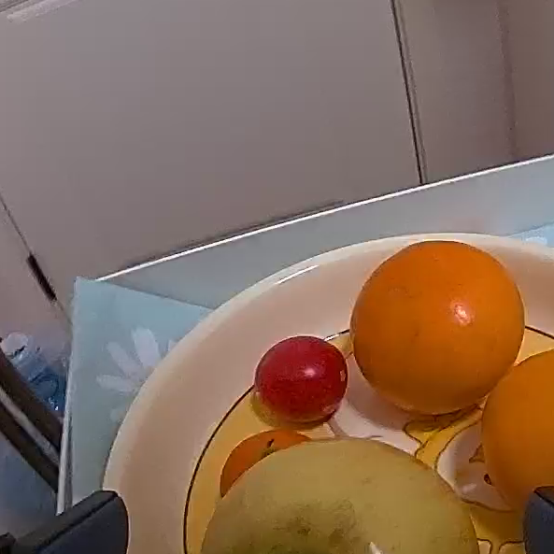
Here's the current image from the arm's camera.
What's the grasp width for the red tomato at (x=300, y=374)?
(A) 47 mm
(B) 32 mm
B
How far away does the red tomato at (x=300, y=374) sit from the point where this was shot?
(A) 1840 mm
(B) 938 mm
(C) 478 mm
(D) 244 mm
D
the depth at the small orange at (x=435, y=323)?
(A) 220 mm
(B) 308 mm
A
